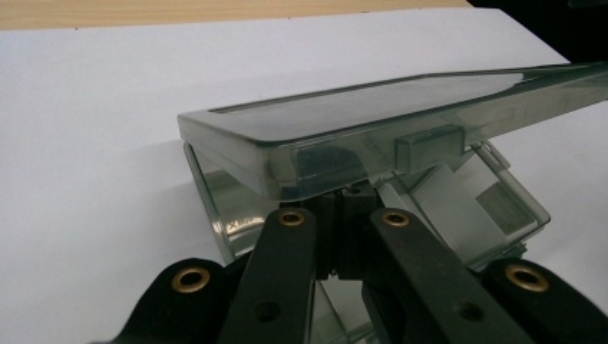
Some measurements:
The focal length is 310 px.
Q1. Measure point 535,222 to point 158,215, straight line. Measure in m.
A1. 0.238

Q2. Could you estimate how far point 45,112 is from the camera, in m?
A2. 0.204

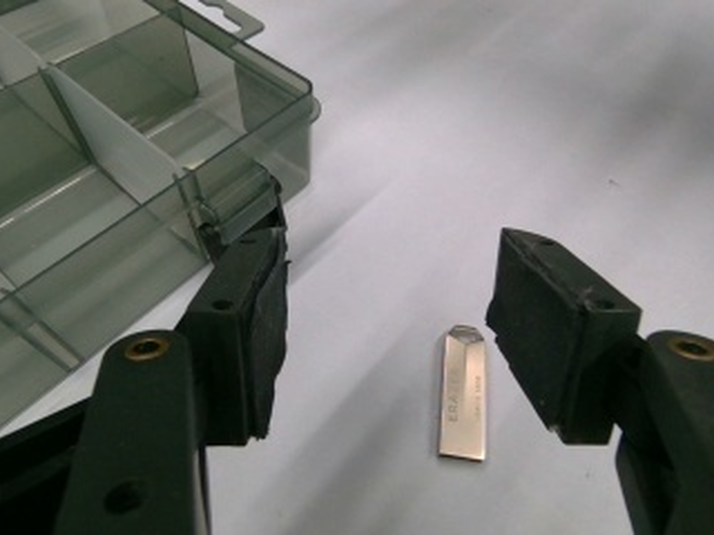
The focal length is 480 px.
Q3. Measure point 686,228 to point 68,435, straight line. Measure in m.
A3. 0.202

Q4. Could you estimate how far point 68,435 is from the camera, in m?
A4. 0.065

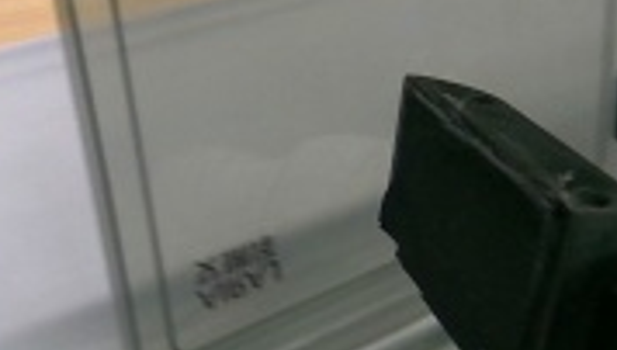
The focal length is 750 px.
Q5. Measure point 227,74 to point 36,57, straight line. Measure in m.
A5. 0.133

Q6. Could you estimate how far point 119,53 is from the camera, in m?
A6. 0.160

